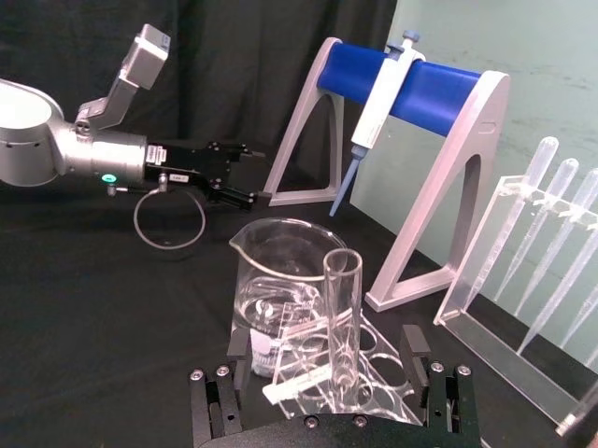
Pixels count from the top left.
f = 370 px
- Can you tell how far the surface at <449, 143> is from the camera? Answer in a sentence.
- The surface at <449, 143> has a depth from the camera of 14.6 inches.
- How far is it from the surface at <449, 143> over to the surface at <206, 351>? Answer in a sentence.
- The distance separating the surface at <449, 143> and the surface at <206, 351> is roughly 12.4 inches.
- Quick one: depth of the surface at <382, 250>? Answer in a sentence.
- The range from the camera to the surface at <382, 250> is 22.4 inches.
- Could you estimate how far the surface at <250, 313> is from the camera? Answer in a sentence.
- In this image, the depth of the surface at <250, 313> is roughly 11.7 inches.
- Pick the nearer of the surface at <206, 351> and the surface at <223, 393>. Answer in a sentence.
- Between the surface at <206, 351> and the surface at <223, 393>, the one that comes first in depth is the surface at <223, 393>.
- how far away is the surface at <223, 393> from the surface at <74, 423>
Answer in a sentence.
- The real-world distance between the surface at <74, 423> and the surface at <223, 393> is approximately 8.4 inches.
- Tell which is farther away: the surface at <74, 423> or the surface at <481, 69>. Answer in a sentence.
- Seen from the camera, of the surface at <74, 423> and the surface at <481, 69> the further one is the surface at <481, 69>.
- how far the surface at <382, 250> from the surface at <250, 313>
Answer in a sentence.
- The Euclidean distance from the surface at <382, 250> to the surface at <250, 313> measures 12.6 inches.
